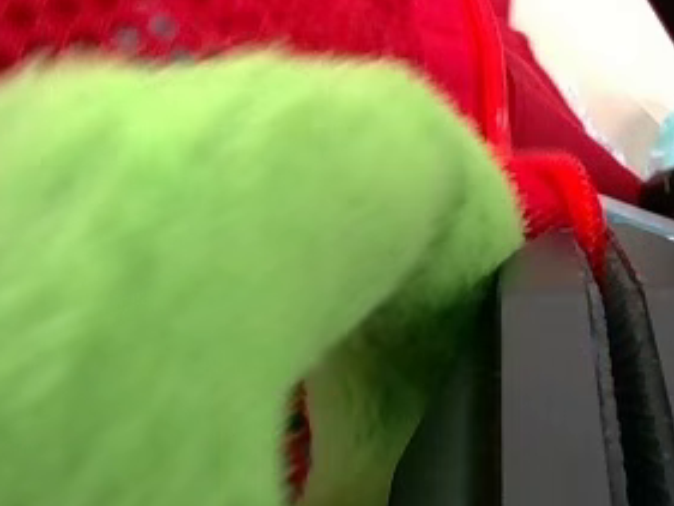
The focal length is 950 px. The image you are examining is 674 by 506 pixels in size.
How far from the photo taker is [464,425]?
0.217ft

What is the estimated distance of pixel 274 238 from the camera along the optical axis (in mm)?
66

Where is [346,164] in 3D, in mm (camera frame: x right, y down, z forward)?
(1, -6, 70)

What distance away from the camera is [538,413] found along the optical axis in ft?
0.209

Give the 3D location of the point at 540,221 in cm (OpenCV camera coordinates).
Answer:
(2.2, -0.3, 10.1)

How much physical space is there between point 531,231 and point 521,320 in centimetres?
2.9

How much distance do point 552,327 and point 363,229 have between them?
1.6 centimetres

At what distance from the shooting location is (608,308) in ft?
0.257

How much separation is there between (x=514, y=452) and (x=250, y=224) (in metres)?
0.023

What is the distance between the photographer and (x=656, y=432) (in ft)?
0.206

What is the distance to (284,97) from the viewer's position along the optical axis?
7.0 centimetres

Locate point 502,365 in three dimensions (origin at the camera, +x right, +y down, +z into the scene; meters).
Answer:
(0.012, 0.008, 0.067)

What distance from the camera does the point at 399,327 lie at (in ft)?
0.275

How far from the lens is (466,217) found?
8.2 centimetres

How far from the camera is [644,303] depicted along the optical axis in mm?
71

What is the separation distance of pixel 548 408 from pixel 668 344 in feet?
0.035

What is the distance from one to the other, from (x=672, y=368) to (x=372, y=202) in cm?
2.5
